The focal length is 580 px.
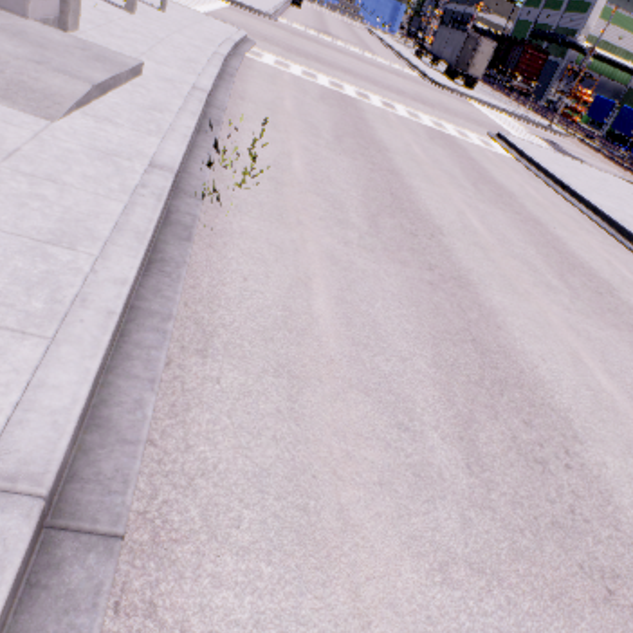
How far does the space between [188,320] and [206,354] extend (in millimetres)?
519

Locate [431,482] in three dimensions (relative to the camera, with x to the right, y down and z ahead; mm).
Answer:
(888, 1291, 4285)

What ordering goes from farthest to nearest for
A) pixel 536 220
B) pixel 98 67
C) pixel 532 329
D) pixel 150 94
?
pixel 536 220 > pixel 150 94 > pixel 98 67 > pixel 532 329

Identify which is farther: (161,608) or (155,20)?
(155,20)

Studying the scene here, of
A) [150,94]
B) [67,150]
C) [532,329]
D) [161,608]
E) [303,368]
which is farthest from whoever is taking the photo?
[150,94]

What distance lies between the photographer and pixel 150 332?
4701 mm

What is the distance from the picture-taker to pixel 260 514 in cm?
346

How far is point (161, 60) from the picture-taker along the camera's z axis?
45.1 feet

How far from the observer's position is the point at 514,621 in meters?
3.34

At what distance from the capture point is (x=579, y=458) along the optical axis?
5308 mm

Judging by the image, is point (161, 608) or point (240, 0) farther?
point (240, 0)

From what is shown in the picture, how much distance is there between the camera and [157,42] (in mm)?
15613

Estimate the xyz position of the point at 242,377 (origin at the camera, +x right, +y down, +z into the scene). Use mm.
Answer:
(-602, 525, 4688)

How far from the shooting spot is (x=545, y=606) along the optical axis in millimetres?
3528

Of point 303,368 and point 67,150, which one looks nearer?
point 303,368

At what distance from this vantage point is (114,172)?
6.94 meters

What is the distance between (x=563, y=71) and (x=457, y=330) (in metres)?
72.1

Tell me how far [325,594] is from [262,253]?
15.1 ft

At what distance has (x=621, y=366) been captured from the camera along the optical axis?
25.5 feet

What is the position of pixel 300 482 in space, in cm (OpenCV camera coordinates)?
(-11, 115, 383)

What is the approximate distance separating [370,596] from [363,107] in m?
19.4

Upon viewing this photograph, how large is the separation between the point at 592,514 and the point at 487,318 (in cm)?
347

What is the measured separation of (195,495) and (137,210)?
3.64 meters
